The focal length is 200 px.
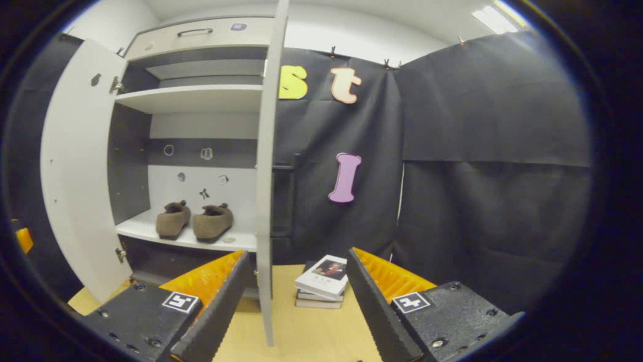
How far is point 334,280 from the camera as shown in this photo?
2.195 feet

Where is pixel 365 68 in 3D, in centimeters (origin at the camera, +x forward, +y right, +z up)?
(113.4, 33.7, 87.6)

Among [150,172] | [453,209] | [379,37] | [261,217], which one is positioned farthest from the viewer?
[379,37]

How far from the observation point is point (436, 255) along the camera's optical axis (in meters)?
0.854

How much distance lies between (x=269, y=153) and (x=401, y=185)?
44.53 inches

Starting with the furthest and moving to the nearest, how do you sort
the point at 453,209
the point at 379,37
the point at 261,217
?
the point at 379,37, the point at 453,209, the point at 261,217

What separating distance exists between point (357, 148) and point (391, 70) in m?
0.767

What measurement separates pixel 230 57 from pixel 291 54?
70.6 centimetres

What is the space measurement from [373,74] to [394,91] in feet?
0.651

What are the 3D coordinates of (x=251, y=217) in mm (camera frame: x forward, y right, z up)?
(717, -269, -162)

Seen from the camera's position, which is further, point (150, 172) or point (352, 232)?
point (352, 232)

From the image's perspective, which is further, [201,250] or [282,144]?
[282,144]

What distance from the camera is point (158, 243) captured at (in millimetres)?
550

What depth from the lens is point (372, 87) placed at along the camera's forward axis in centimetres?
112.5

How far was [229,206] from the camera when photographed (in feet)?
2.272

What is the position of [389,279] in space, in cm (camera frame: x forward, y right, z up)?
(9.9, 4.3, -6.6)

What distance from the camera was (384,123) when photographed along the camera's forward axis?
3.700 feet

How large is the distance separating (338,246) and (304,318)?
1.977ft

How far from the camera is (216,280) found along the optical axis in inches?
3.60

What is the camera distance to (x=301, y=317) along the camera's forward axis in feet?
1.700

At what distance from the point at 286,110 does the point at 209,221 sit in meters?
0.790

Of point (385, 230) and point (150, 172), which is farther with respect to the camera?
point (385, 230)

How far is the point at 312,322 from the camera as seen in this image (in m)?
0.500
